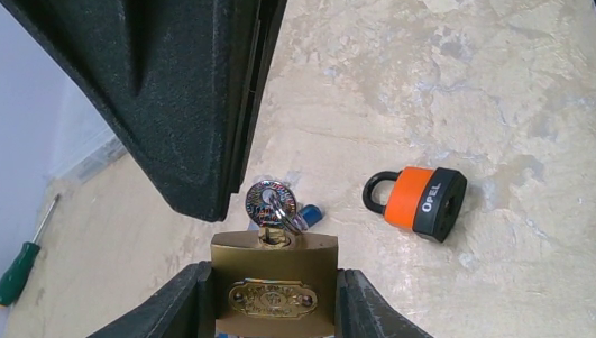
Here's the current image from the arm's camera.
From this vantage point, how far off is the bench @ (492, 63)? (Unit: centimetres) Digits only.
34.7
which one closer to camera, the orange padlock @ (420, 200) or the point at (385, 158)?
orange padlock @ (420, 200)
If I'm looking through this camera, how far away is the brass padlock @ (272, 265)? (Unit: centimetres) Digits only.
13.3
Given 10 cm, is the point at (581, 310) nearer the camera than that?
nope
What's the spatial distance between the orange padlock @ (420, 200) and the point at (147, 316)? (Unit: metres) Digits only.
0.233
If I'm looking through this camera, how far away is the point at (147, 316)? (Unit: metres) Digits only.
0.099
